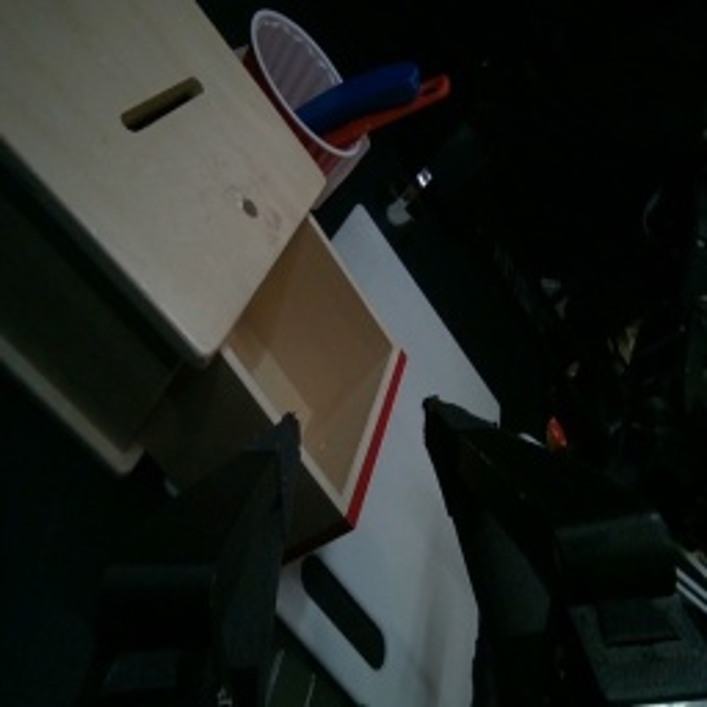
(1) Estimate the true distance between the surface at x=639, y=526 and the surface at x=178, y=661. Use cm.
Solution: ~7.8 centimeters
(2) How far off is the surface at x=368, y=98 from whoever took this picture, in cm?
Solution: The surface at x=368, y=98 sits about 32.0 centimeters away.
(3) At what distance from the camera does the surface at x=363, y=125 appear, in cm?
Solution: That's 33.0 centimeters.
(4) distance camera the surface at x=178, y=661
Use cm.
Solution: 6.8 centimeters from the camera.
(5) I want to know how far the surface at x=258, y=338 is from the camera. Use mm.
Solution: The depth is 334 millimeters.
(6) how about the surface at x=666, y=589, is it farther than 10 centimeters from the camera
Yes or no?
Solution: no
